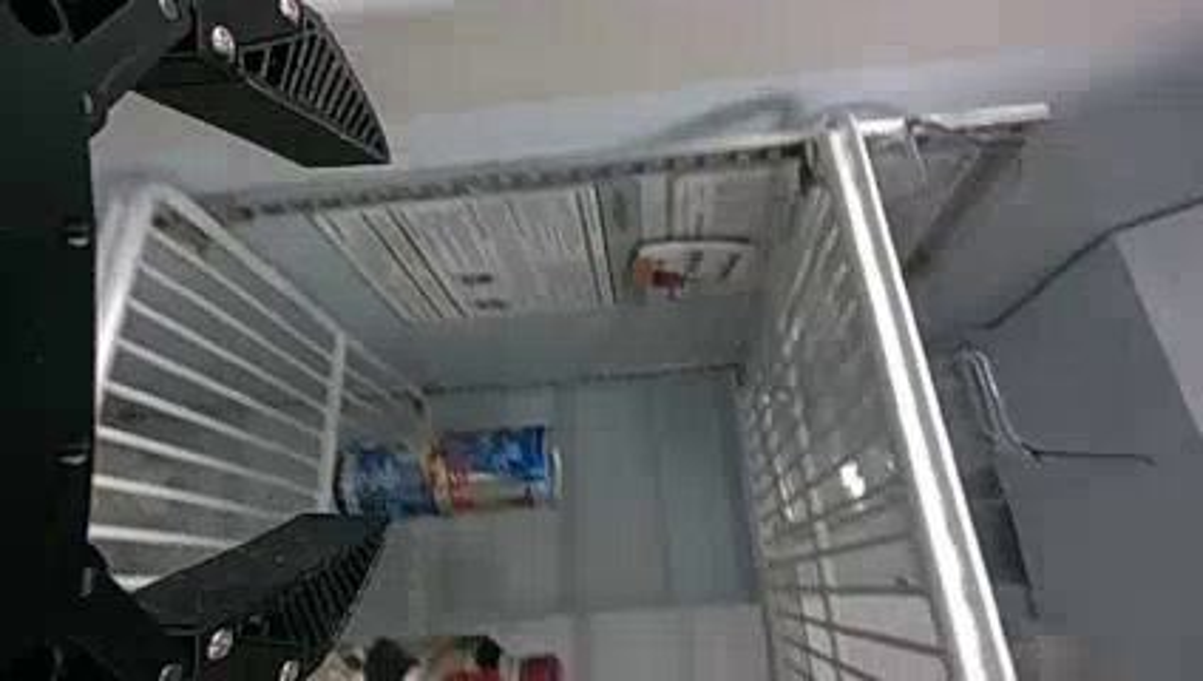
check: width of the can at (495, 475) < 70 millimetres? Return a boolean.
True

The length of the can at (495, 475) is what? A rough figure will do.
74 millimetres.

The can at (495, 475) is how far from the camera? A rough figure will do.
362 millimetres.

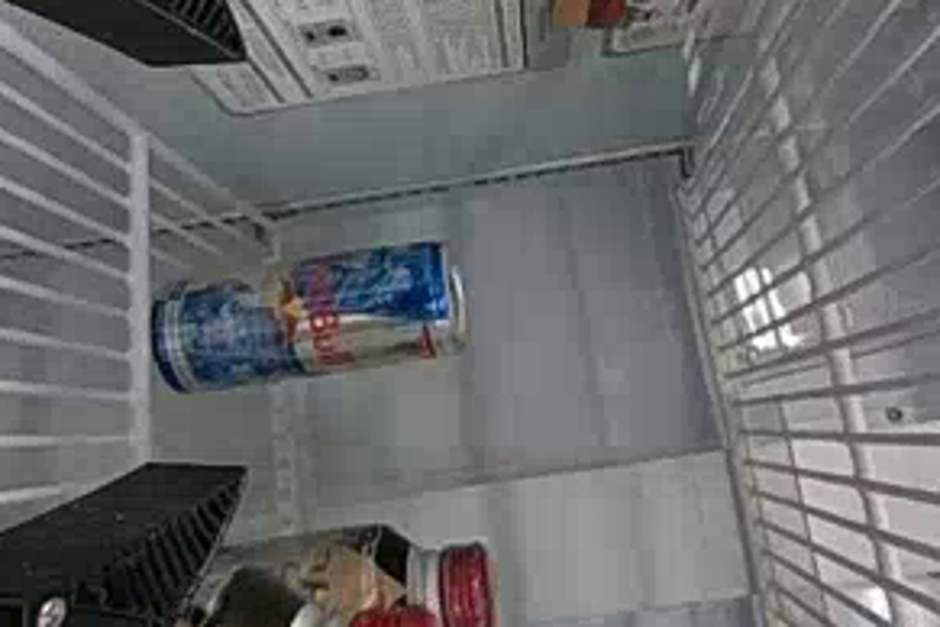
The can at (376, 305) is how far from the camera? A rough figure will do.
294 millimetres.

